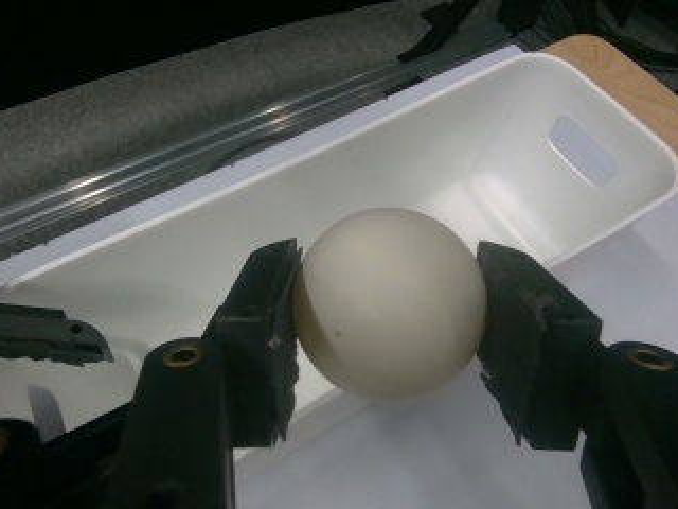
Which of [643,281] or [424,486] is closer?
[424,486]

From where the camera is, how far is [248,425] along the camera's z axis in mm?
78

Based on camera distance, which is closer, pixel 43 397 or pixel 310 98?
pixel 43 397

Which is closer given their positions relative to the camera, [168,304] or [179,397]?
[179,397]

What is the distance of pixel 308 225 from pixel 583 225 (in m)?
0.152

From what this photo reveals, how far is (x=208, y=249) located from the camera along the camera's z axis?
8.41 inches

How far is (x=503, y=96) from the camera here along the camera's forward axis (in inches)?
9.63

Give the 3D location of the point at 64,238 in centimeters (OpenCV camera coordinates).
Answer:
(-17.3, -1.0, 29.0)

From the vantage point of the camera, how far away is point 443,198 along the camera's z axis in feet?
0.976

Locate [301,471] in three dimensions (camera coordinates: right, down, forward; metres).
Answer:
(-0.018, 0.107, 0.226)

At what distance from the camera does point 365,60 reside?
1315 mm

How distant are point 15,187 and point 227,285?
45.74 inches

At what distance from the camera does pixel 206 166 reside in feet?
3.897

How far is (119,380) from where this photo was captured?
0.232 metres

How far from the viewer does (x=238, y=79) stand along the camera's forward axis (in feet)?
4.201

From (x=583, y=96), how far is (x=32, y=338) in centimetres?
25.1

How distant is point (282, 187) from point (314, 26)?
1.339 meters
